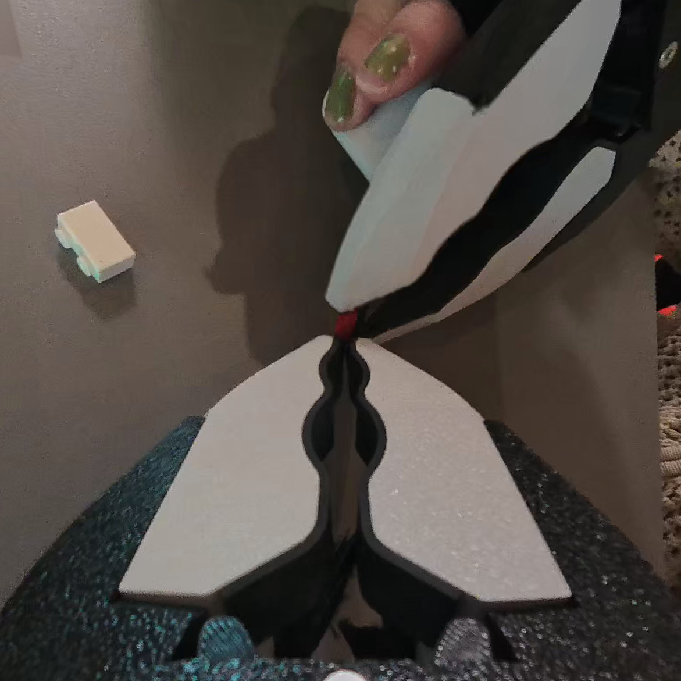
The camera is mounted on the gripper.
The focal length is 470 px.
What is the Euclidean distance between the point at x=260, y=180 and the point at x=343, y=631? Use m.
approx 0.137 meters
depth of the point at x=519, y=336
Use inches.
About 7.6 inches.
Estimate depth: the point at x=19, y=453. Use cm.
About 10.2 centimeters.
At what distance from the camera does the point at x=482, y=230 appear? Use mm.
Maybe 138 millimeters.
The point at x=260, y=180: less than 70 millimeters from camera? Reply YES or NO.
NO
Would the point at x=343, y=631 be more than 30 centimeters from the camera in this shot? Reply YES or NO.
NO
